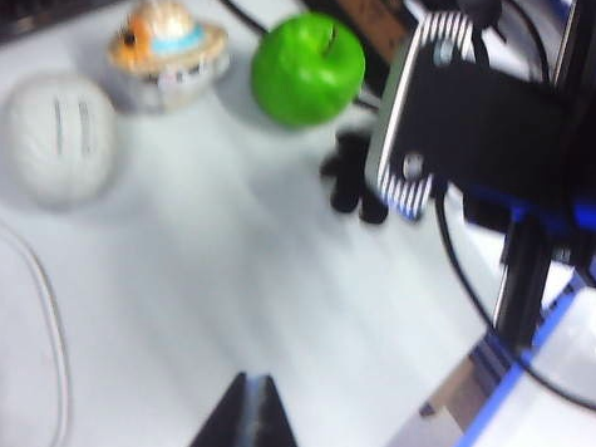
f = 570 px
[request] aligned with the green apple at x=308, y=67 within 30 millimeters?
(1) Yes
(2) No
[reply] (2) No
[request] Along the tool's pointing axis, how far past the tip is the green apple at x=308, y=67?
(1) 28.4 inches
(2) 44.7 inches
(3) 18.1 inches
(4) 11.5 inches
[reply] (4) 11.5 inches
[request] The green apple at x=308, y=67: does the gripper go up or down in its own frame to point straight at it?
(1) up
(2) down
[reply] (2) down
